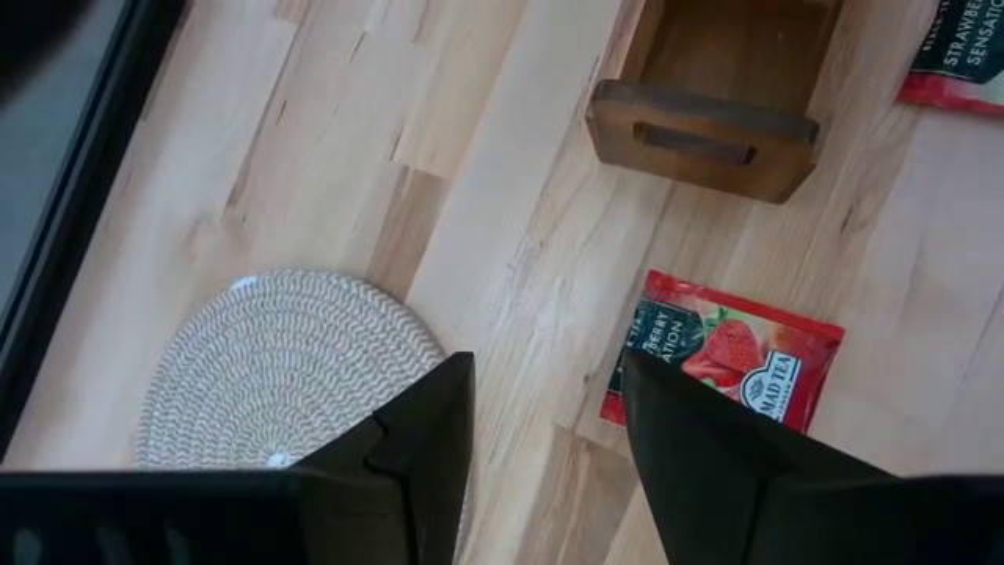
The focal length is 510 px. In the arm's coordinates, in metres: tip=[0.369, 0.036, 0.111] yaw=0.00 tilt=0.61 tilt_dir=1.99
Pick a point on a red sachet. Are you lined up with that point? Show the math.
Red sachet: at (722, 352)
Spot straight below the gripper: (603, 385)
Error right in the image ≈ 0.048 m
Error up in the image ≈ 0.012 m
Image right, in the arm's axes = (cos(yaw), sin(yaw)) = (cos(0.00), sin(0.00)) = (1.000, 0.000)
Image up, in the arm's axes = (-sin(yaw), cos(yaw)) = (0.000, 1.000)
Move = error right × image right + error up × image up = 0.048 × (1.000, 0.000) + 0.012 × (0.000, 1.000) = (0.048, 0.012) m
Target = tip + move = (0.369, 0.036) + (0.048, 0.012) = (0.417, 0.048) m
Distance to move = √(0.048² + 0.012²) = 0.049 m
Lined up (within 0.02 m)? 0.049 ≥ 0.02, so no
